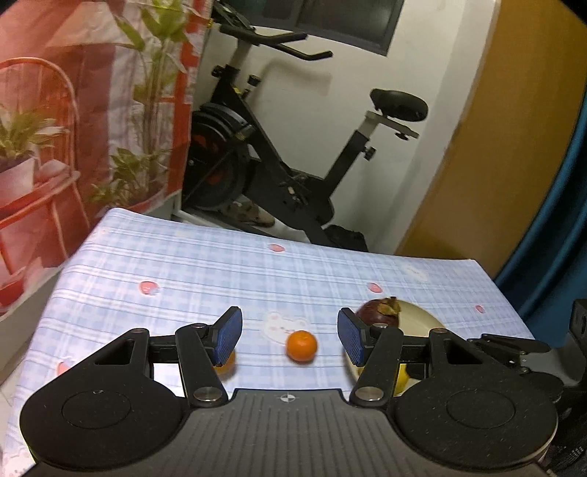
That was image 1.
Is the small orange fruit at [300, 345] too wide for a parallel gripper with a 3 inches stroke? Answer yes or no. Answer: No.
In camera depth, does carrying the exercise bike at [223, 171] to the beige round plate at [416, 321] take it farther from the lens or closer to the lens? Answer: Closer.
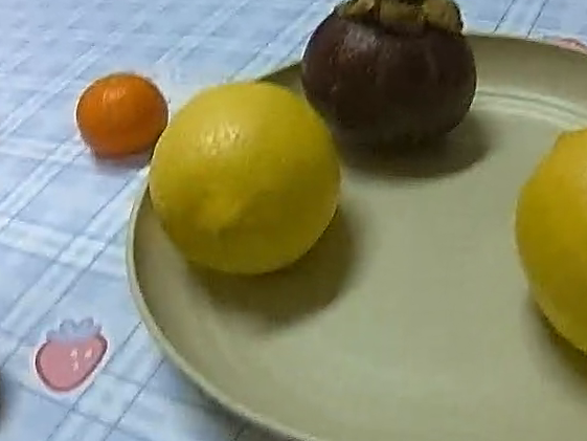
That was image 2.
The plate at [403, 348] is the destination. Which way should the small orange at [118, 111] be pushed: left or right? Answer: Right.
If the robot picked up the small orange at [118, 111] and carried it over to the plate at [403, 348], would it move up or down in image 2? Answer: Down.
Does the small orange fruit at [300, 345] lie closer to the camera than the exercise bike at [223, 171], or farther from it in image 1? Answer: Closer.
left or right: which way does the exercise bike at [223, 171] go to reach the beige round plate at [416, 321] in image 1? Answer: Right.
